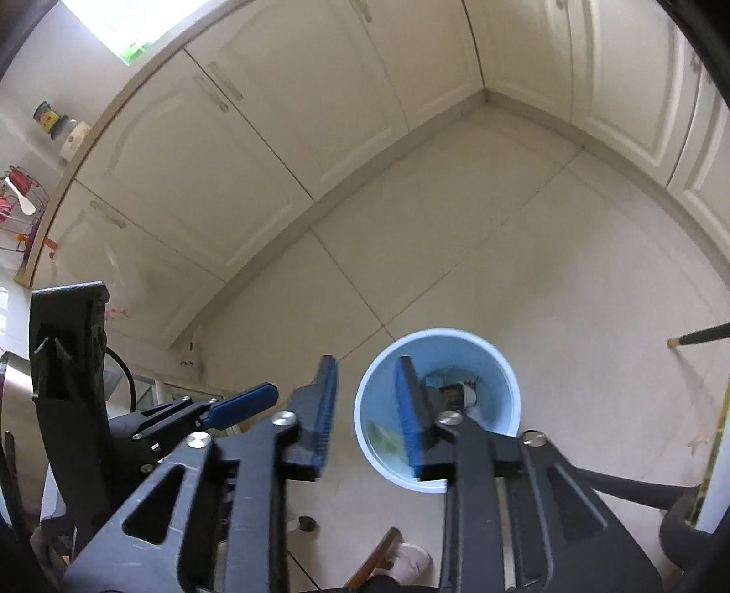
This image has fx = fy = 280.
### I want to know how far the spot at [267, 106] is from the camera.
[A] 65.0cm [B] 39.8cm [C] 24.4cm
A

### From where this photo was taken, how far away is the spot at [394, 322]?
[A] 73.4cm [B] 41.4cm [C] 23.3cm
A

### distance camera the spot at [459, 266]
[A] 51.2cm [B] 72.2cm [C] 25.7cm [D] 36.3cm
B

### the depth at the spot at [264, 454]?
[A] 6.2cm [B] 2.8cm
A

### Looking at this photo, is the spot at [191, 265] or the spot at [554, 283] farther from where the picture was taken?
[A] the spot at [554, 283] [B] the spot at [191, 265]
B

